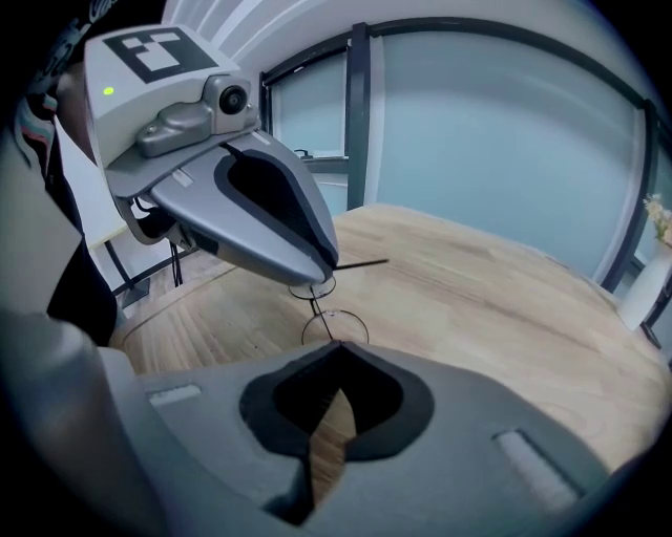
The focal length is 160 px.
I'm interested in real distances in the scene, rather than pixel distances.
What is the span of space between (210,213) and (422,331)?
201 millimetres

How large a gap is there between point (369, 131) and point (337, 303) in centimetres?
104.0

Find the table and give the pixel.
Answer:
(505, 305)

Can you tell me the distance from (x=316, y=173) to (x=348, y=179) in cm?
29.8

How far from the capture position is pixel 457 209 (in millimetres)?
716

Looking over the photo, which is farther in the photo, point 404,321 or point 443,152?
point 443,152

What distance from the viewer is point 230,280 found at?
203 millimetres

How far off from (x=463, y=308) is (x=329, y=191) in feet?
3.732

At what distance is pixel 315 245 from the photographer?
0.110 meters

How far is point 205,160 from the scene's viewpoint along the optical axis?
0.211 feet

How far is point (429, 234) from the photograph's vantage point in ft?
1.175

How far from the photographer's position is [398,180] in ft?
2.756

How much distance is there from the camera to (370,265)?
245 millimetres

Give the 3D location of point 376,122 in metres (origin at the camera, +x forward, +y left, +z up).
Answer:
(0.728, -0.244, 0.842)

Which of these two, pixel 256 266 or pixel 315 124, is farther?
pixel 315 124

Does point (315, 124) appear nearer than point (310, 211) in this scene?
No

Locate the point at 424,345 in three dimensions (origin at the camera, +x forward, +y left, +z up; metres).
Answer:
(0.138, -0.090, -0.080)

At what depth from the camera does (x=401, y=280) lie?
0.720ft
